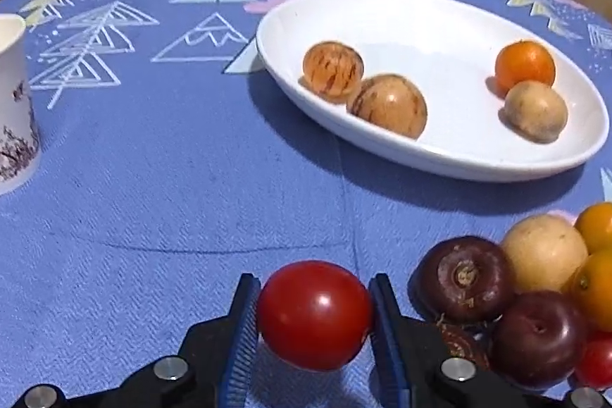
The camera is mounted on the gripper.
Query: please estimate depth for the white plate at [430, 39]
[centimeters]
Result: 35.9
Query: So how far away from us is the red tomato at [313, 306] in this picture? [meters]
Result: 0.103
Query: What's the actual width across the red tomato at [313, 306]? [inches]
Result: 1.2
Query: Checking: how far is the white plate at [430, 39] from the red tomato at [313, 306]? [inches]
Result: 12.5
